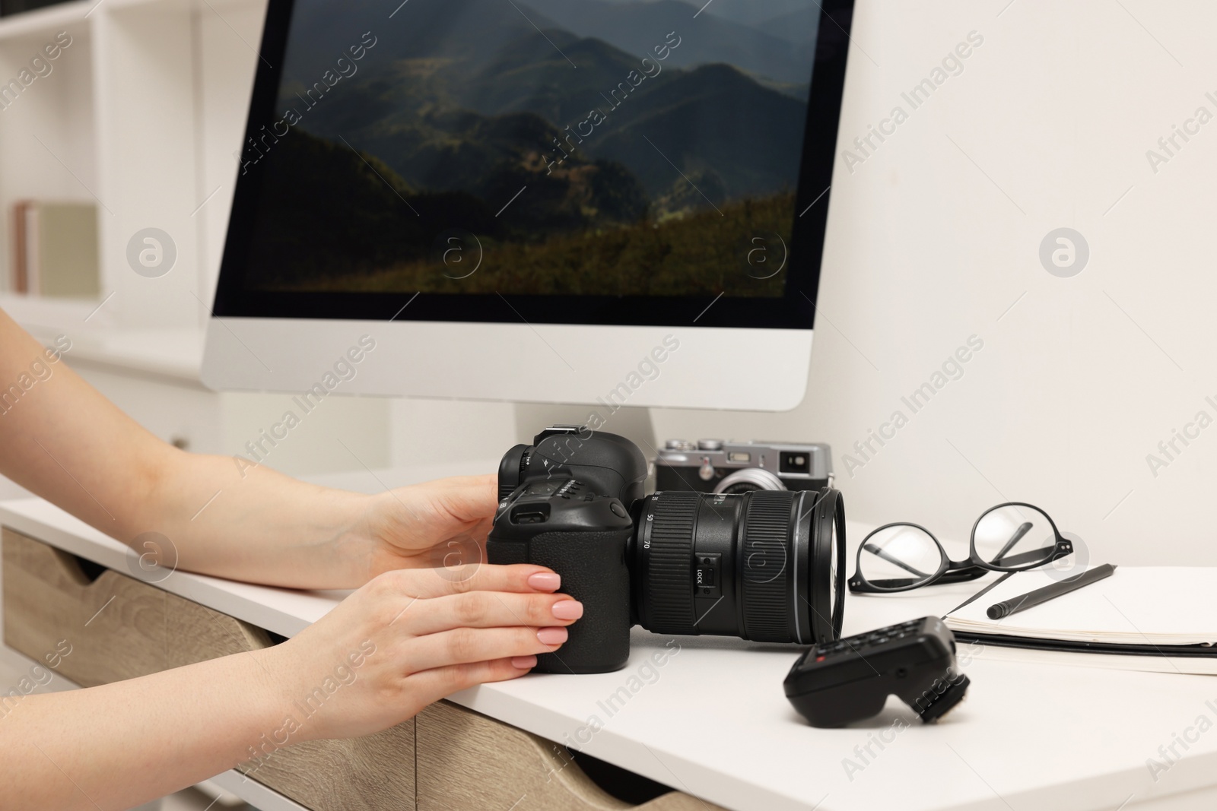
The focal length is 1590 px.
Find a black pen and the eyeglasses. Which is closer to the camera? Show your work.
Black pen: at (1048, 592), depth ≈ 95.4 cm
Eyeglasses: at (932, 562), depth ≈ 106.4 cm
Comparison: 95.4 < 106.4
Answer: black pen
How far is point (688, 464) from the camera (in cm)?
114.8
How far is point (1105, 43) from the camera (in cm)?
115.0
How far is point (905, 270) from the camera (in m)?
1.29
